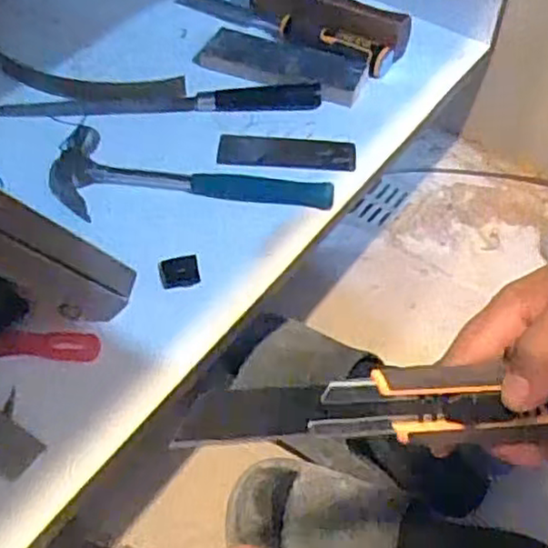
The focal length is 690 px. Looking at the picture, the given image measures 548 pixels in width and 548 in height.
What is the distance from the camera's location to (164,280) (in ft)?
1.937

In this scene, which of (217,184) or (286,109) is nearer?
(217,184)

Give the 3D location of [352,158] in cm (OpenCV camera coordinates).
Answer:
(7.9, -11.7, 69.0)

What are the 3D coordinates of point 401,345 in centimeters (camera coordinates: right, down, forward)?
(13.5, 7.6, 72.7)

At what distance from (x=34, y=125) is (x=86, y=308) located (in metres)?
0.249

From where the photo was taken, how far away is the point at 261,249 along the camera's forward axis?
0.618m

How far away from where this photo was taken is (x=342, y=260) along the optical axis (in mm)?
832

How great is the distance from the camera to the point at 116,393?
52.1 cm

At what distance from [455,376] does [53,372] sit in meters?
0.318

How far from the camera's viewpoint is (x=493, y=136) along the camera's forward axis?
0.910 metres

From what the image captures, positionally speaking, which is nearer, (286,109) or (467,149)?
(286,109)

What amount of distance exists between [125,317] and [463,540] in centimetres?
31.1

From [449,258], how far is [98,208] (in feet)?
1.353

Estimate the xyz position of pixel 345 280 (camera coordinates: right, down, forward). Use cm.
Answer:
(8.2, 0.7, 78.4)

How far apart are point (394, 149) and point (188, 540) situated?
16.36 inches

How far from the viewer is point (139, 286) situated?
1.903 ft

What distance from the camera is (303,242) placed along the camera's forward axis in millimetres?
619

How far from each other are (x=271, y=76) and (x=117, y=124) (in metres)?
0.171

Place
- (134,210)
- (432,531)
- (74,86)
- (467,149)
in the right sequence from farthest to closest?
1. (467,149)
2. (74,86)
3. (134,210)
4. (432,531)

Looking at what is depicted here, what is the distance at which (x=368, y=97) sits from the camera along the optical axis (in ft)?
2.443

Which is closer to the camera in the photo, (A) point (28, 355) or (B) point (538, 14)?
(A) point (28, 355)

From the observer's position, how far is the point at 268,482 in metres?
0.597

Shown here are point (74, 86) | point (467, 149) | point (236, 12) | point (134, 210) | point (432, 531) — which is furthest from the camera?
point (467, 149)
